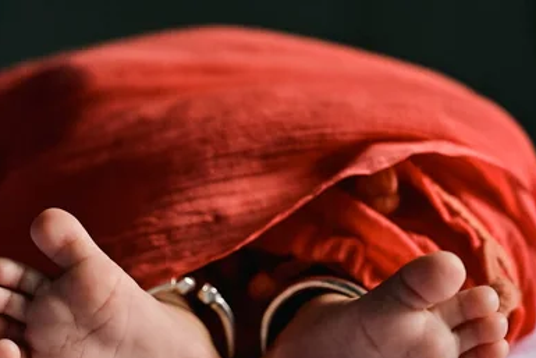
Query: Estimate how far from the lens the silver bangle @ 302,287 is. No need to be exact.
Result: 39 centimeters
